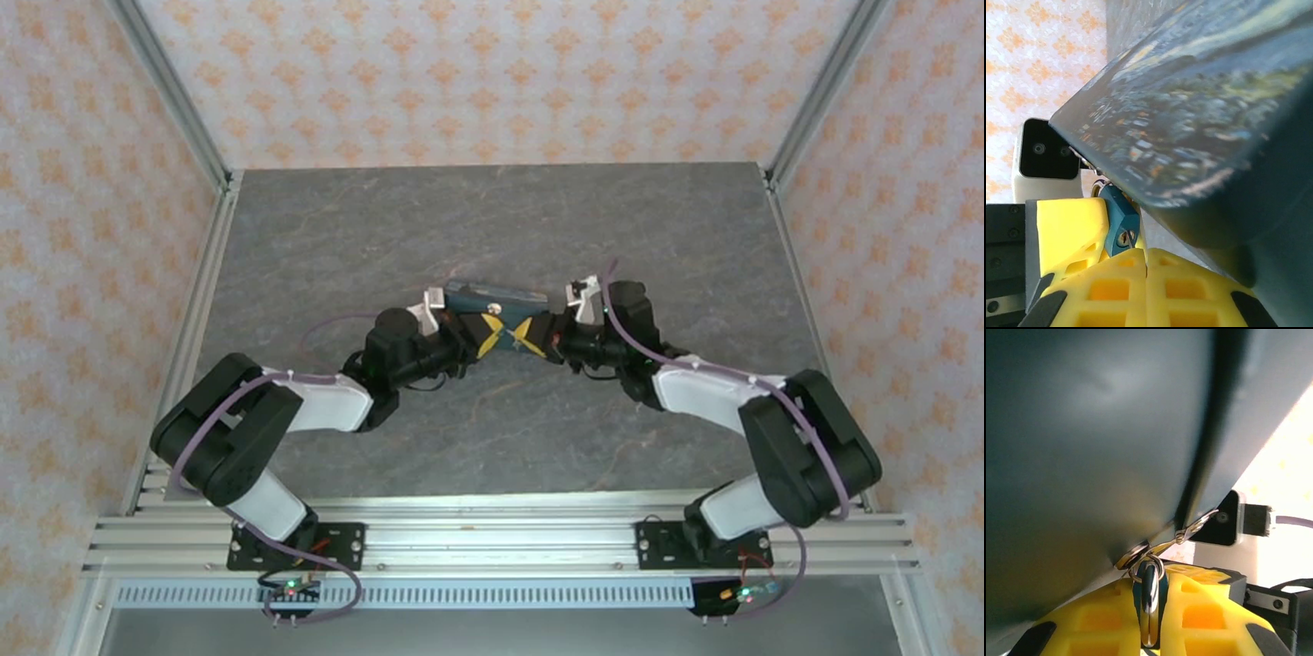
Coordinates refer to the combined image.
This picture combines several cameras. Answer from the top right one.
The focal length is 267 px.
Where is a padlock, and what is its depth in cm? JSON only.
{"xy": [1119, 225], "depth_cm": 10.8}
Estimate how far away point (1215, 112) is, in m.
0.057
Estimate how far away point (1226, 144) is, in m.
0.050
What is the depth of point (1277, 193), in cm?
5.2
